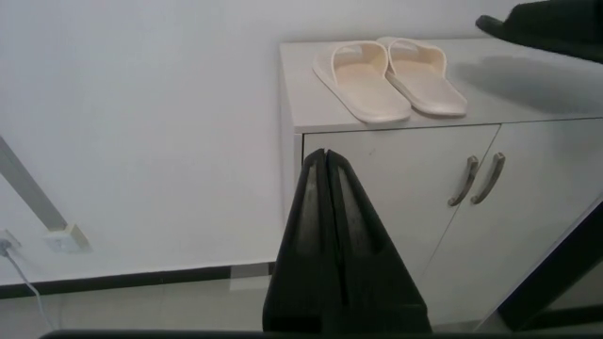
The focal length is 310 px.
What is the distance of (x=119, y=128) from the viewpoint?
1.916ft

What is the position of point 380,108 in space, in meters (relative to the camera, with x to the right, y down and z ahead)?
(0.084, -0.067, 0.318)

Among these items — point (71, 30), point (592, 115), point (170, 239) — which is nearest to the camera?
point (592, 115)

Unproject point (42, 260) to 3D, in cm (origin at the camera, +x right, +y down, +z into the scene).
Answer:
(-67.5, 23.1, 79.7)

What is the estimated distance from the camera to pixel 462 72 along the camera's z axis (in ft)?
1.449

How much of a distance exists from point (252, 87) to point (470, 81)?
35.9cm

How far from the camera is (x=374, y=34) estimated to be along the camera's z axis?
1.783 feet

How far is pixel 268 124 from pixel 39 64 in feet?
1.284

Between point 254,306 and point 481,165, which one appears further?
point 254,306

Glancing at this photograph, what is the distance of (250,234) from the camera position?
0.837 m

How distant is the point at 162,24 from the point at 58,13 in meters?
0.147

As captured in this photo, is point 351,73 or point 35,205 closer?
point 351,73

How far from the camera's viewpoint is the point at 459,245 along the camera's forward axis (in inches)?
20.33

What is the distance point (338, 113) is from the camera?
33.3cm

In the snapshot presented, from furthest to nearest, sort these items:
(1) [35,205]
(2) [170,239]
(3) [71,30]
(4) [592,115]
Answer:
1. (2) [170,239]
2. (1) [35,205]
3. (3) [71,30]
4. (4) [592,115]

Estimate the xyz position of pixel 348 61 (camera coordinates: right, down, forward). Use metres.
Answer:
(0.062, -0.141, 0.385)

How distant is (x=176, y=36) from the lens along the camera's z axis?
1.632ft

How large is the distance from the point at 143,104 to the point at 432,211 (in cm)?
52.8

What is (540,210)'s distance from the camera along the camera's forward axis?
18.68 inches

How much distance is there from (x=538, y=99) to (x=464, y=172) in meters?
0.131

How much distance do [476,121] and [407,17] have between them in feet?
0.936

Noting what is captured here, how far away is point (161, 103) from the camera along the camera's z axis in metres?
0.564

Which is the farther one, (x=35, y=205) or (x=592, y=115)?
(x=35, y=205)
